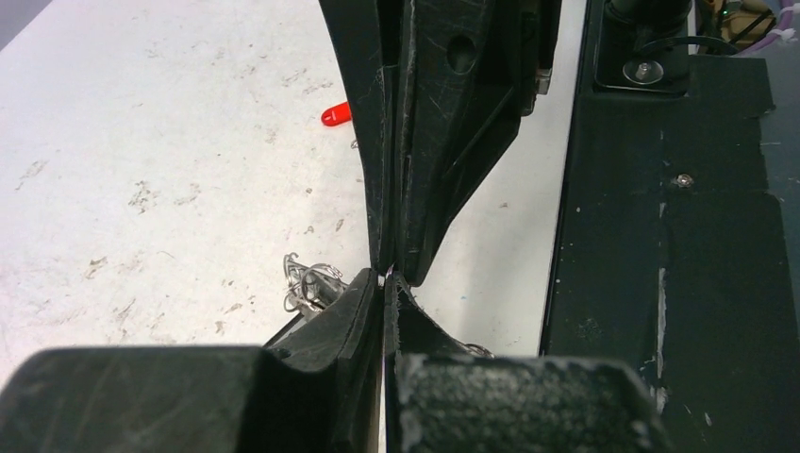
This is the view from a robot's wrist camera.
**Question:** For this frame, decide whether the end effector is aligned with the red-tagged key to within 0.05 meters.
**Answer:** No

